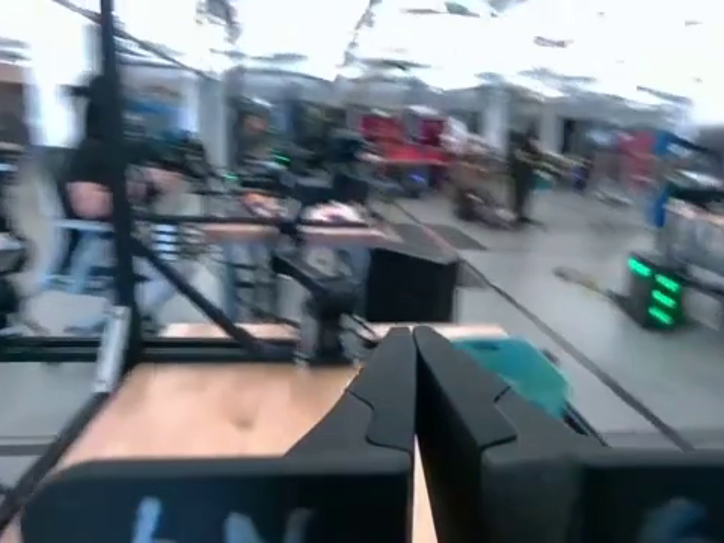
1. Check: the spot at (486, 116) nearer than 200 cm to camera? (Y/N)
N.
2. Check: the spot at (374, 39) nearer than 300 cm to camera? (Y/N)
N.
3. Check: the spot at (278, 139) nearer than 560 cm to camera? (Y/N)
Y.
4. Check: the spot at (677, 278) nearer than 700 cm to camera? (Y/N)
Y.
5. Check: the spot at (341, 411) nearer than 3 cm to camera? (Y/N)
N.
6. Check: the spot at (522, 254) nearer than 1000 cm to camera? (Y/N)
Y.
